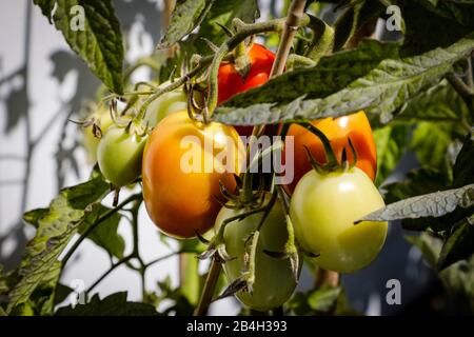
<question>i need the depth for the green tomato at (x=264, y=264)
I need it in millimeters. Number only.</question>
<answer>504</answer>
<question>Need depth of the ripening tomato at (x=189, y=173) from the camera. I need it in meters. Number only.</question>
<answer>0.517</answer>
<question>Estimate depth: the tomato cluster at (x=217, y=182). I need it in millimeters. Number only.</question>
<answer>519</answer>
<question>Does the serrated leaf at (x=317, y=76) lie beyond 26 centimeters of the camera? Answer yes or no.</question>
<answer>yes</answer>
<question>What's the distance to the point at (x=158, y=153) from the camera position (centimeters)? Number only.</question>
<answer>51.9</answer>
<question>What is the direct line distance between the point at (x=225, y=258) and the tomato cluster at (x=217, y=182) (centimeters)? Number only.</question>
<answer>4.6</answer>
